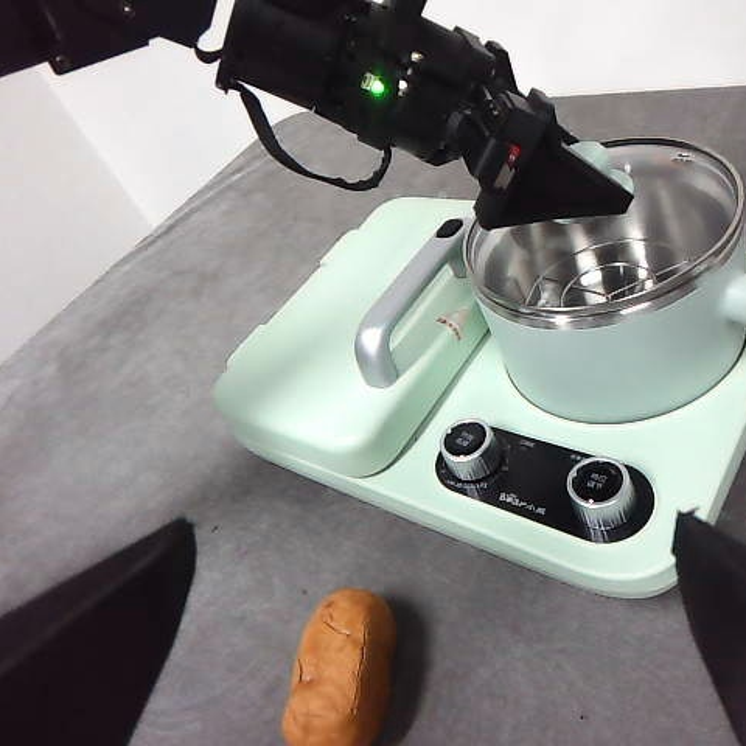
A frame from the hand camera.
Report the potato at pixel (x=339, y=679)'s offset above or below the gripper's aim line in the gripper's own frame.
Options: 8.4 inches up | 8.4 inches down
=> 8.4 inches down
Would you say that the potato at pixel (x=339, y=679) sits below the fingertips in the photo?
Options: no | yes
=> yes
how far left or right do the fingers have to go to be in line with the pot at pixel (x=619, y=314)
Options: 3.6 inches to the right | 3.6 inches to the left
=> 3.6 inches to the right
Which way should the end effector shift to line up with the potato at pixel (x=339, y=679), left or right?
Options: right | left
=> left
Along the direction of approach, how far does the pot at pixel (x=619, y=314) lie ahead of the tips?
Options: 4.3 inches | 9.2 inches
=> 9.2 inches
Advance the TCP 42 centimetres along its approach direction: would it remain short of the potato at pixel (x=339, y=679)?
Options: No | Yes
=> No
